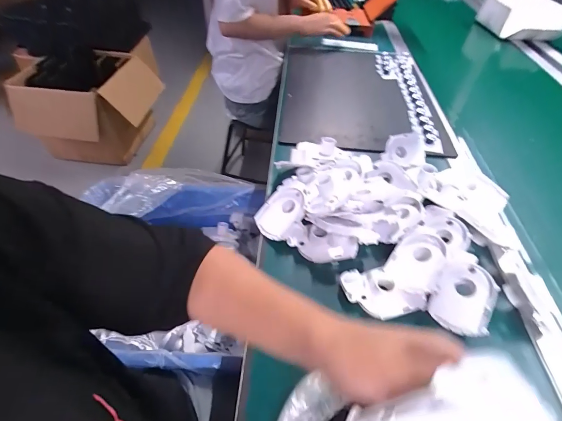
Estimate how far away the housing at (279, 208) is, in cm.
48.3
